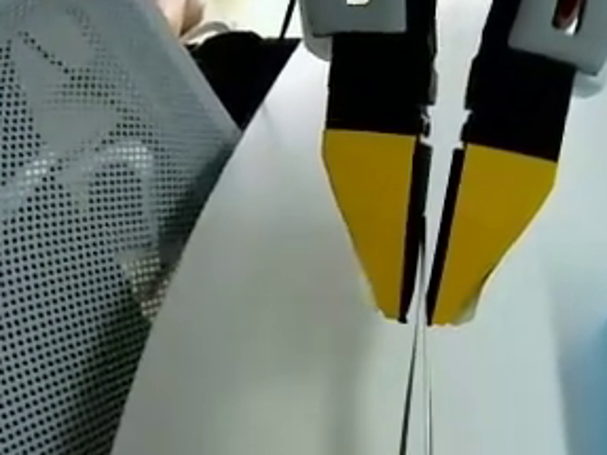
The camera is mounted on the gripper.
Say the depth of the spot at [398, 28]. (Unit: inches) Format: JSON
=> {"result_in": 3.4}
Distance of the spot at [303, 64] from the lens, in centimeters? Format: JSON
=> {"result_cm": 33.8}
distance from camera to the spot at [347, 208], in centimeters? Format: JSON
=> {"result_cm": 9.9}
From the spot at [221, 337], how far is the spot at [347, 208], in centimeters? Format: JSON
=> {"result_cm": 9.4}
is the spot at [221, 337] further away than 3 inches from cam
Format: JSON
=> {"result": true}
